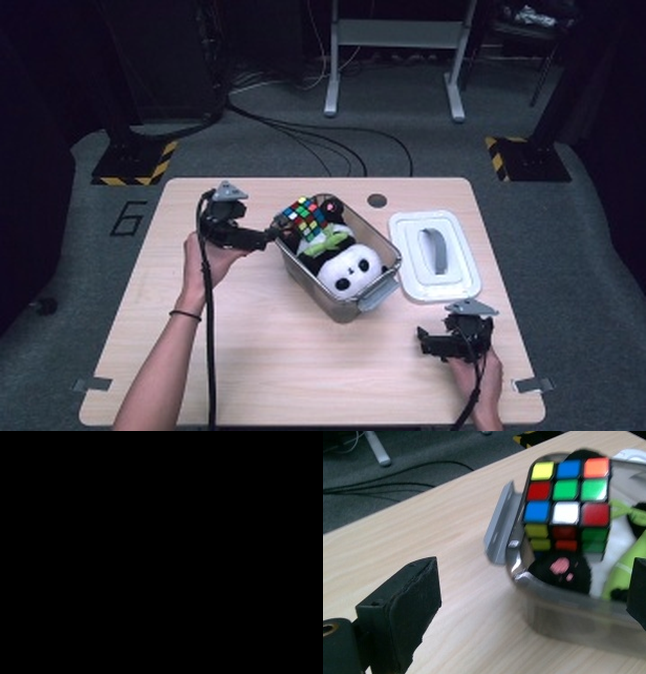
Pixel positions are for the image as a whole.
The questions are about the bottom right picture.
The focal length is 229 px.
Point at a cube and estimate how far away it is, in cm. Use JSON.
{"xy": [566, 505], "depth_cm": 15.0}
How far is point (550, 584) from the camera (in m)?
0.16
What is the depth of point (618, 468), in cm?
22.5
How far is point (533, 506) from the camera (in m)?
0.16
